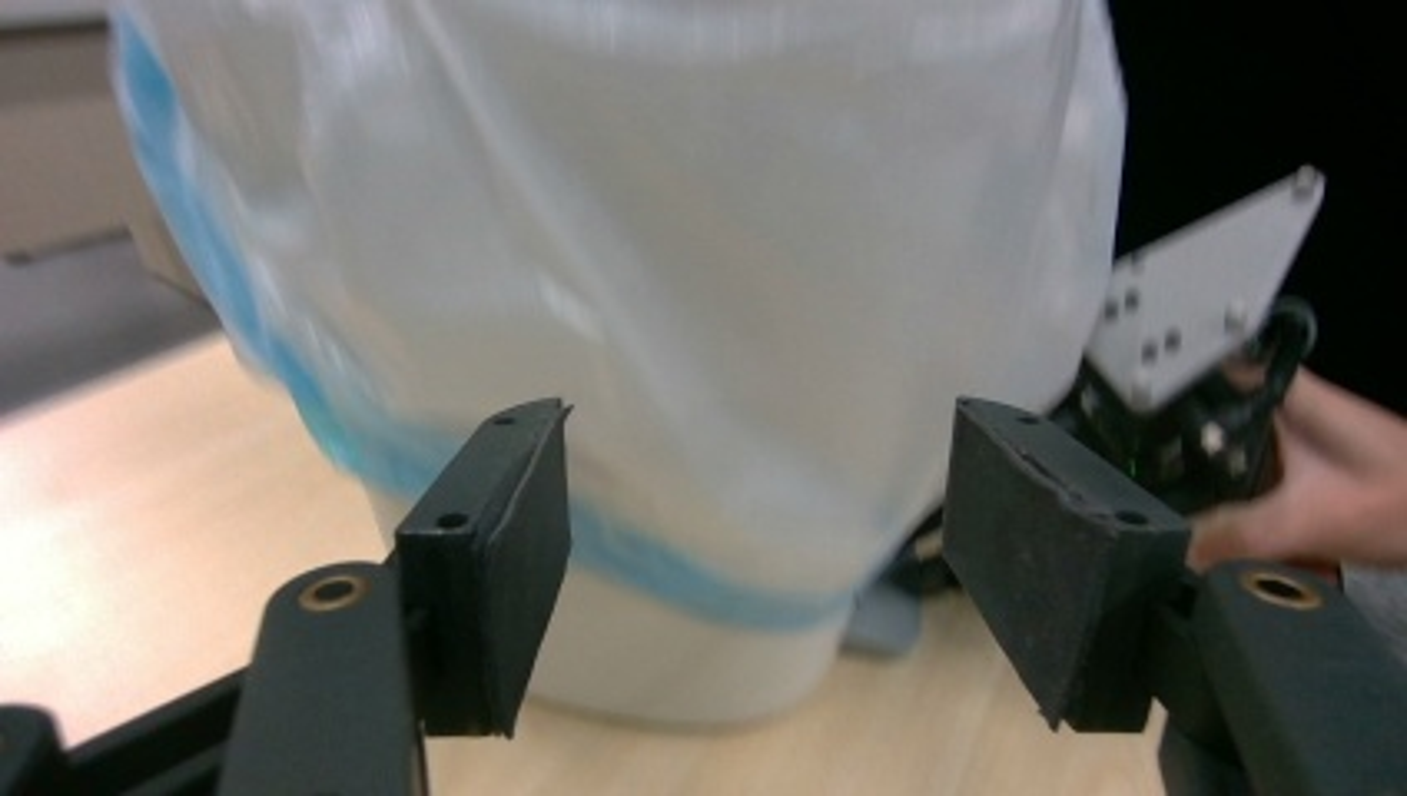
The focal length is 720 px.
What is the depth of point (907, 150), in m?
0.133
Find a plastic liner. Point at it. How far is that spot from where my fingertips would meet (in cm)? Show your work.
Where the fingertips would meet: pixel (765, 446), depth: about 11.4 cm
Plastic liner: pixel (665, 250), depth: about 14.0 cm
Ahead = object depth - fingertip depth = 14.0 - 11.4 = 2.6 cm
Right of the fingertips: about -1.7 cm
Down from the fingertips: about -3.6 cm
Total distance = sqrt(ahead^2 + right^2 + down^2) = sqrt(2.6^2 + (-1.7)^2 + (-3.6)^2) = 4.8 cm
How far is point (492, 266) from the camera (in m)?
0.137
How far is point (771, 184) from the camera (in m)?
0.131
